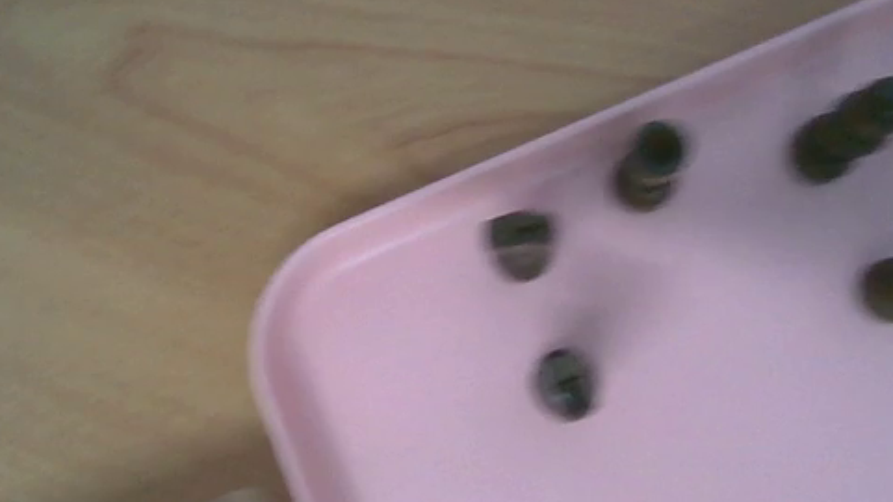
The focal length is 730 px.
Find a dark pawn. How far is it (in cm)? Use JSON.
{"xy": [849, 132], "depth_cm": 16.1}
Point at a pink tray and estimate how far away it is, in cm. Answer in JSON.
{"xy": [840, 465], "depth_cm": 18.4}
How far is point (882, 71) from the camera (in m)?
0.188
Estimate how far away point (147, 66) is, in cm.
21.5
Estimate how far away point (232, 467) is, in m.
0.205
